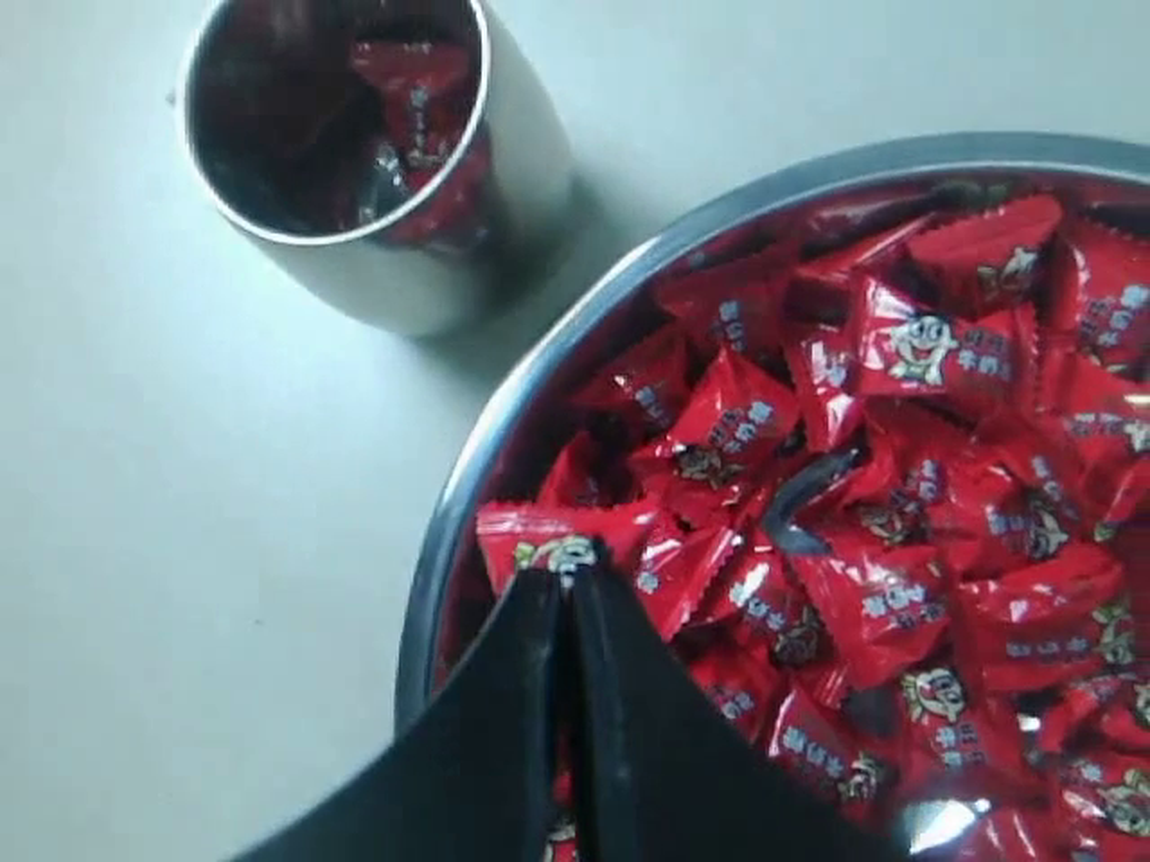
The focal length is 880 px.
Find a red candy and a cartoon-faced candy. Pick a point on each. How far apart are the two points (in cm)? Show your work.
Red candy: at (983, 259), depth ~ 18.3 cm
Cartoon-faced candy: at (924, 340), depth ~ 18.4 cm
Gap in the image plane ~ 2.0 cm
Depth gap = 18.4 - 18.3 = 0.1 cm
Total distance = sqrt(gap in the image plane**2 + depth gap**2) = sqrt(2.0**2 + 0.1**2) = 2.0 cm
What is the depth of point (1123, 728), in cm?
17.3
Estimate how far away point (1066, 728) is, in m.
0.174
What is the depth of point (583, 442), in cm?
20.1
